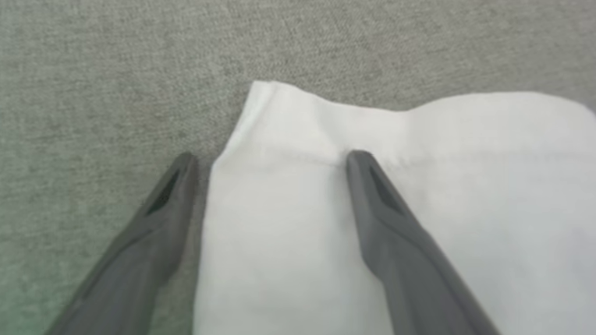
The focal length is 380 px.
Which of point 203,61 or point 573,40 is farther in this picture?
point 573,40

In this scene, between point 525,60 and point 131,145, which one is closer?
point 131,145

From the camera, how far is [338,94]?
0.419 ft

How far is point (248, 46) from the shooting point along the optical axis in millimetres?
126

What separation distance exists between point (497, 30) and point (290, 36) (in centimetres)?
8.1

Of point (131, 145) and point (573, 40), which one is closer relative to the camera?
point (131, 145)

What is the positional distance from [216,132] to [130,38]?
4.4 cm

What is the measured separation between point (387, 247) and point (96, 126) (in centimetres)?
8.9

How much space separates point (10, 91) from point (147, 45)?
44 mm

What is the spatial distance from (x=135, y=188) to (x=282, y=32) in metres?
0.071

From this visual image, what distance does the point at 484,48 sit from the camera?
14.3 centimetres

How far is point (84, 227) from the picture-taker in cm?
10.1

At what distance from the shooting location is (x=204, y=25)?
12.5 centimetres

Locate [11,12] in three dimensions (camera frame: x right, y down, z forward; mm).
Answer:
(-93, -51, 111)

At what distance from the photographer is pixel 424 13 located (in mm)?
142

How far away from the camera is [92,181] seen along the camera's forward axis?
10.6cm

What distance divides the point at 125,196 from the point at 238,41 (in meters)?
0.062

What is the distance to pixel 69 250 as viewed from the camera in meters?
0.099

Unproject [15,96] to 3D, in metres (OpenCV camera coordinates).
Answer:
(-0.086, -0.021, 0.106)

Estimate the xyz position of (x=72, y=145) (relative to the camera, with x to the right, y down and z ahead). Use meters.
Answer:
(-0.067, -0.007, 0.107)

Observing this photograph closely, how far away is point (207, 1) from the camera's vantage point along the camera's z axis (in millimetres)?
127
